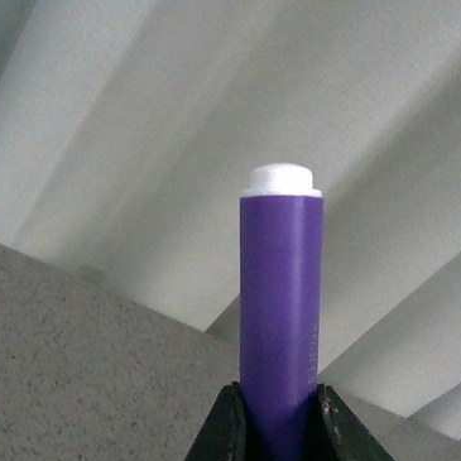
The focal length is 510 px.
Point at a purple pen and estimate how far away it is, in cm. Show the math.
Position in the image: (282, 210)
Endpoints: (240, 380), (316, 380)
Apparent size = 316 - 240 = 76 px
Physical size ~ 1.4 cm
Depth = focal length * physical size / apparent size = 510 * 1.4 / 76 = 9.4 cm
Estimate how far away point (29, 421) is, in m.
0.287
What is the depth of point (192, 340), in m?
0.446
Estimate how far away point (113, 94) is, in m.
0.314
